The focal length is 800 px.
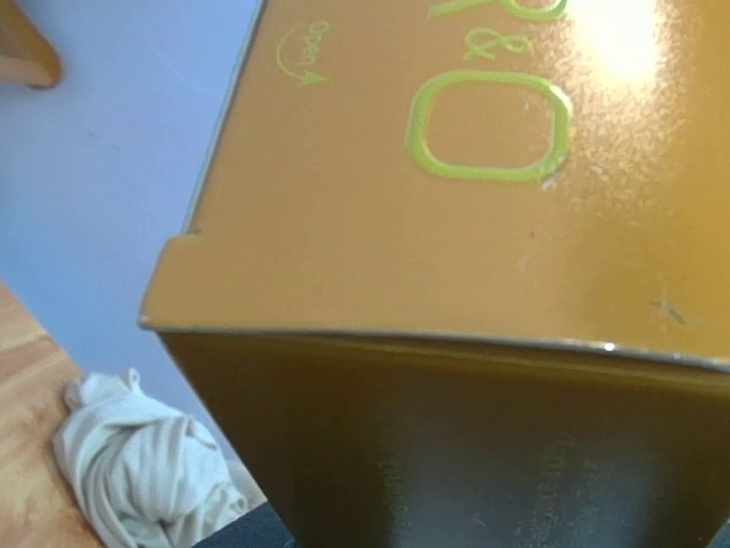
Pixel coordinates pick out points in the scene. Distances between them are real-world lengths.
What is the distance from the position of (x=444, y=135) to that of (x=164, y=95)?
0.777 meters

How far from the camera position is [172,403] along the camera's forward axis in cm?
82.1

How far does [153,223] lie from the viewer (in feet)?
2.701

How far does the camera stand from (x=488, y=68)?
7.2 cm

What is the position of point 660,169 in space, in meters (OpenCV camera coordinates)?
(0.024, -0.009, 0.063)

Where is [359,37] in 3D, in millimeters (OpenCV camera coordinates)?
(0, -22, 76)

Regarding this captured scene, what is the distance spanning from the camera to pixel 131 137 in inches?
32.02

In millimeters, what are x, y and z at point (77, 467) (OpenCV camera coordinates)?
(-221, 153, 650)

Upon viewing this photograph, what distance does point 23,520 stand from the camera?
589mm

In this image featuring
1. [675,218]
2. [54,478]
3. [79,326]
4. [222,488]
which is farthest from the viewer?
[79,326]

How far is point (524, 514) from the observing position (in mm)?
75

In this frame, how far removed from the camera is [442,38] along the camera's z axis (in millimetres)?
75

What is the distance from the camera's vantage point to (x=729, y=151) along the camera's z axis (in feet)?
0.209

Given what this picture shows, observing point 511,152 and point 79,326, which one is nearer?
point 511,152

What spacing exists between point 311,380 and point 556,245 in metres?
0.021

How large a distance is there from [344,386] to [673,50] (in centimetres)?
4.3

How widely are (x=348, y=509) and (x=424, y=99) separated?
4.1 centimetres

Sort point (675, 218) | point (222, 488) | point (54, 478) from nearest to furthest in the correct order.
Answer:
point (675, 218)
point (54, 478)
point (222, 488)

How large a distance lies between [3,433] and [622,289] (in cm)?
65.9

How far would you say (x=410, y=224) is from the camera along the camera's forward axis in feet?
0.206

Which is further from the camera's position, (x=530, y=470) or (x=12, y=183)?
(x=12, y=183)

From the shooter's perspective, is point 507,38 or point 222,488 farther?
point 222,488
